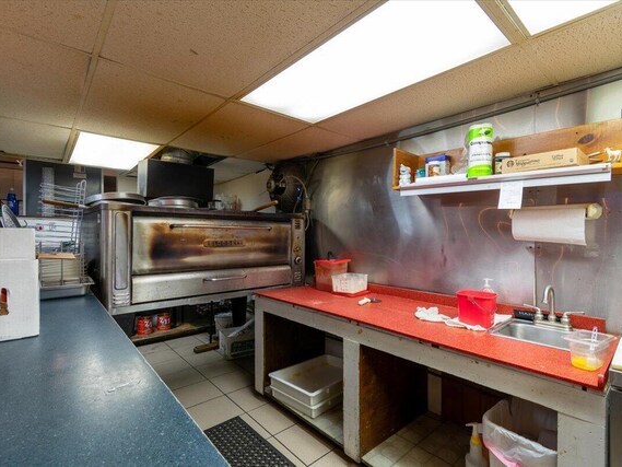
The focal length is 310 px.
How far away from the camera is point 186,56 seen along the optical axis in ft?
4.71

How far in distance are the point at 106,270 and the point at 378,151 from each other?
2169 millimetres

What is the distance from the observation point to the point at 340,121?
2.23 metres

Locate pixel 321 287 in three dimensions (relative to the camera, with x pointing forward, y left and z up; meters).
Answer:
(2.71, -0.09, -0.46)

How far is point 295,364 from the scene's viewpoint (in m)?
2.65

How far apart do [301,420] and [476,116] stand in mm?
2376

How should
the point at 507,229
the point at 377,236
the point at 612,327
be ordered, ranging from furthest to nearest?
the point at 377,236 → the point at 507,229 → the point at 612,327

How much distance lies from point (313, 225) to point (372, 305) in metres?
1.32

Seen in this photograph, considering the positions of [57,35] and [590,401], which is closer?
[590,401]

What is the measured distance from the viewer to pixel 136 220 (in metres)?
2.14

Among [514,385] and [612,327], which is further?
[612,327]

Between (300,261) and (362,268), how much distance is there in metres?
0.62

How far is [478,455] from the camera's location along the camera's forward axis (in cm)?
160

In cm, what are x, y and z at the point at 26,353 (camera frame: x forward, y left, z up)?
(105, 95, -40)

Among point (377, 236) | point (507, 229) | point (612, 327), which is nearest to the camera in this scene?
point (612, 327)

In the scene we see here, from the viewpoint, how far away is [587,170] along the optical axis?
1.34 m

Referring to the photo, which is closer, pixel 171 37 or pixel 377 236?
pixel 171 37

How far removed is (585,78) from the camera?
5.18 ft

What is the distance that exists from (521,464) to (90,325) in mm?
1892

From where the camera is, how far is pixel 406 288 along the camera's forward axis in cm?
241

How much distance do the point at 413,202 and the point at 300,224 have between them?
1.11 m

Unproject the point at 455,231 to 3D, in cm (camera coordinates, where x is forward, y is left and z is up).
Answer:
(212, -98, 1)

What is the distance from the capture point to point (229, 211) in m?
2.55
